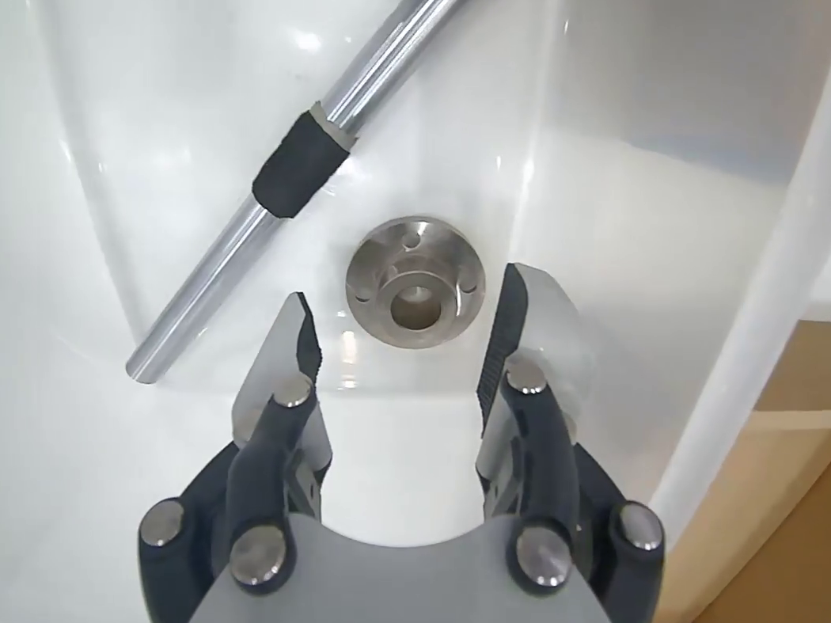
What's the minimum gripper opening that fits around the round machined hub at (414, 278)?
2.3 in.
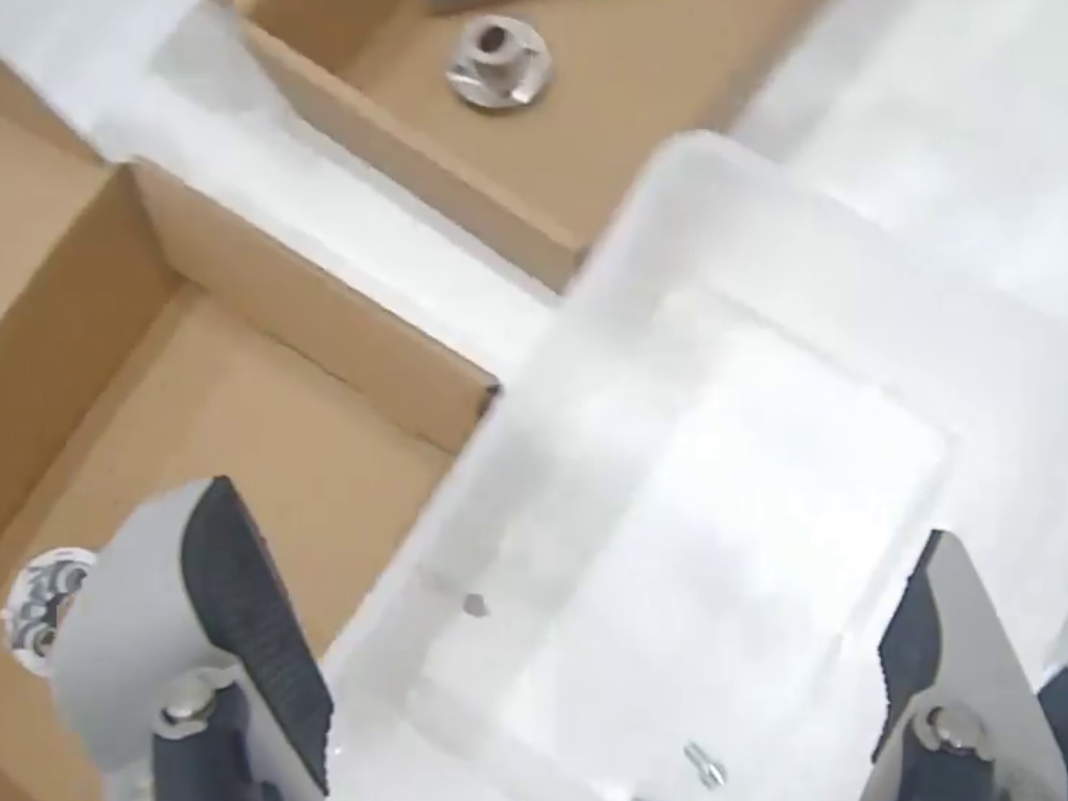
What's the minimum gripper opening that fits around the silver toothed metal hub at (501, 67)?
2.1 in.
